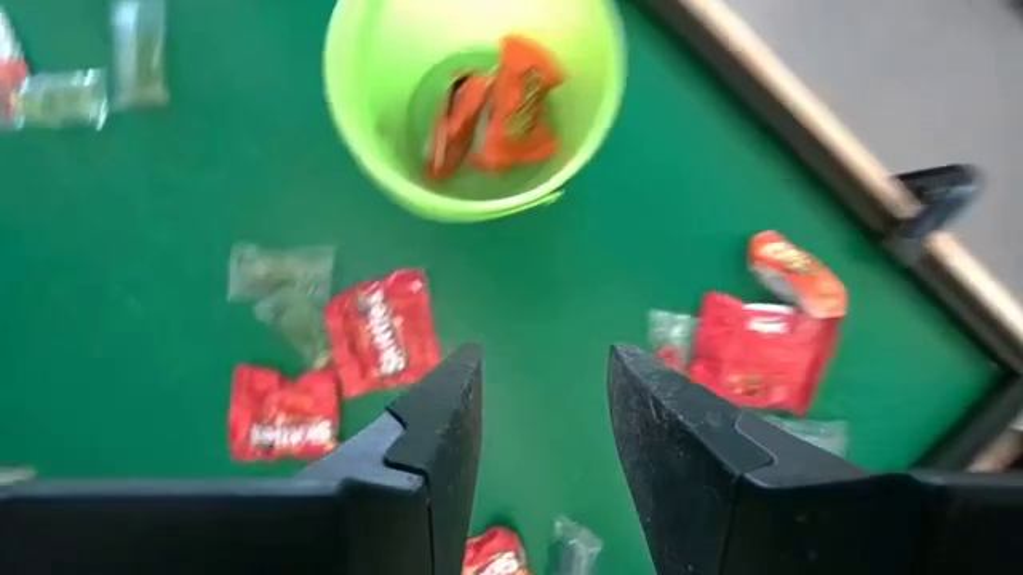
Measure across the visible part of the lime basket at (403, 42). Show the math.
Real span ≈ 14.2 cm
Edges: (331, 111), (617, 111)
Span in the image = 617 - 331 = 286 px
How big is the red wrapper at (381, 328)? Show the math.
Real span ≈ 7.7 cm
Edges: (371, 282), (395, 386)
Span in the image = √((395 - 371)² + (386 - 282)²) = 107 px
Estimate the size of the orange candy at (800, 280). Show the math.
Real span ≈ 8.1 cm
Edges: (749, 244), (846, 312)
Span in the image = √((846 - 749)² + (312 - 244)²) = 118 px
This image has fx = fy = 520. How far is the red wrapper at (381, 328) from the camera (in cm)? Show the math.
Distance = focal length × real span / span in the image = 520 × 7.7 / 107 = 37.4 cm
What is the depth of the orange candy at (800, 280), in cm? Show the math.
Distance = focal length × real span / span in the image = 520 × 8.1 / 118 = 35.7 cm
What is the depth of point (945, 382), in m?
0.38
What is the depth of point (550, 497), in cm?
38.2
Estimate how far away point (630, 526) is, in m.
0.38
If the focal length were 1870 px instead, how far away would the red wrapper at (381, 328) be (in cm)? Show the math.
Distance = focal length × real span / span in the image = 1870 × 7.7 / 107 = 134.6 cm
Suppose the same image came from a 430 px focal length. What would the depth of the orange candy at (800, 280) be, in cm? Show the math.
Distance = focal length × real span / span in the image = 430 × 8.1 / 118 = 29.5 cm
